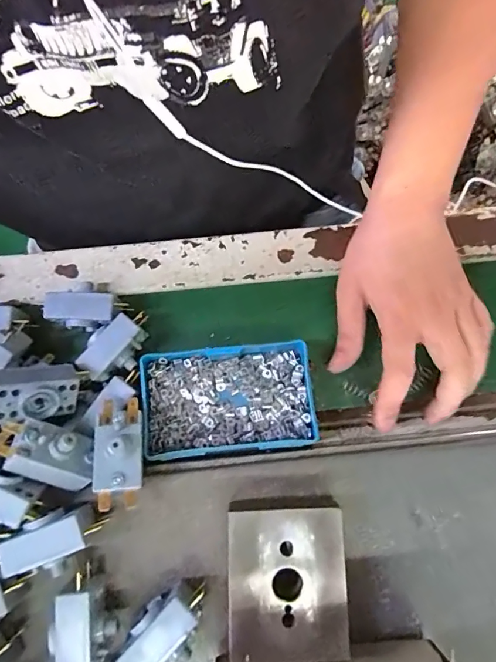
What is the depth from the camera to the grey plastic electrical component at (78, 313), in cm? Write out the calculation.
Edges: (42, 309), (114, 312)
True size across the view ≈ 5.2 cm
Size in pixels = √((114 - 42)² + (312 - 309)²) = 72 px
Focal length ≈ 440 px
Depth = focal length × true size / size in pixels = 440 × 5.2 / 72 = 31.8 cm
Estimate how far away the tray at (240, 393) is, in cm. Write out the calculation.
Edges: (143, 410), (313, 392)
True size across the view ≈ 12.0 cm
Size in pixels = √((313 - 143)² + (410 - 392)²) = 171 px
Depth = focal length × true size / size in pixels = 440 × 12.0 / 171 = 30.9 cm
